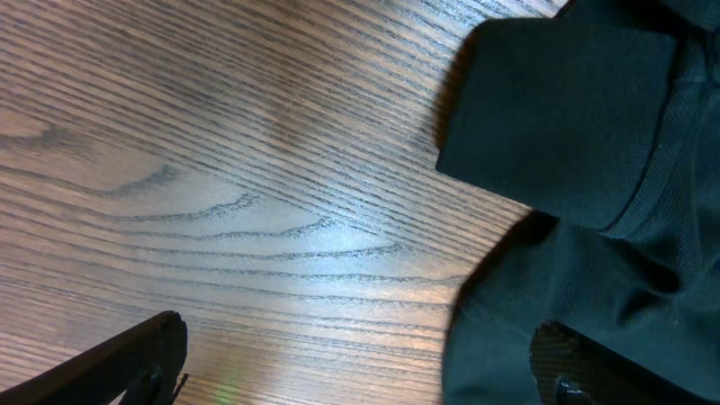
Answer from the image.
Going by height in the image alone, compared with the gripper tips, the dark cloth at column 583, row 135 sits higher.
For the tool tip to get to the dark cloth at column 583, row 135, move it 3 inches to the right, 2 inches up and 2 inches forward.
